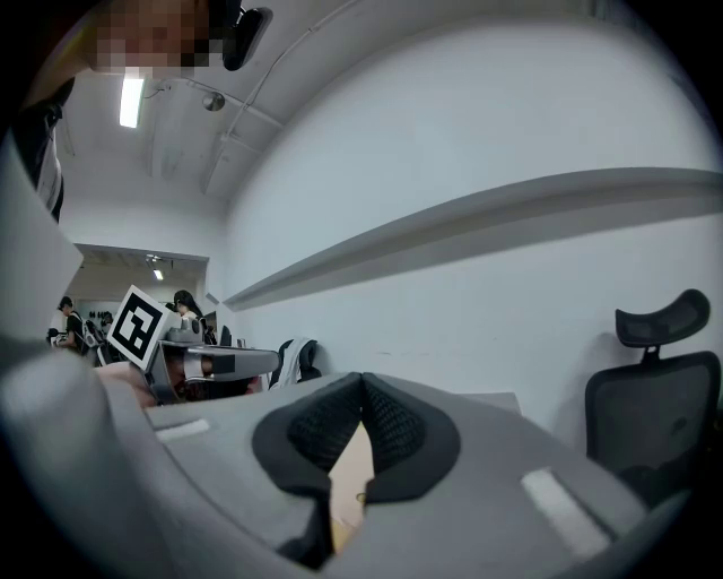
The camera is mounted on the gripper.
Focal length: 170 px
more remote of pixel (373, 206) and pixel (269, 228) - Pixel (269, 228).
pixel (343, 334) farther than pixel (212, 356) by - 0.80 m.
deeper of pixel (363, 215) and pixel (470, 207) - Pixel (363, 215).
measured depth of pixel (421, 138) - 0.56 m.
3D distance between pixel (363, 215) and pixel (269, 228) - 0.93 m.
